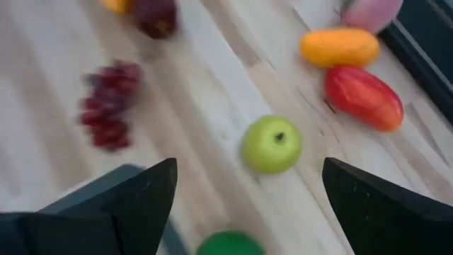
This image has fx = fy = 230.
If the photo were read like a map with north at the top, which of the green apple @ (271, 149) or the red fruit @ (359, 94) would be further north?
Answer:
the red fruit
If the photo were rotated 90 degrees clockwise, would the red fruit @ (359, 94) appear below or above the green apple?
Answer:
below
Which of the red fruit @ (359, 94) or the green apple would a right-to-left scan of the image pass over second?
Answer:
the green apple
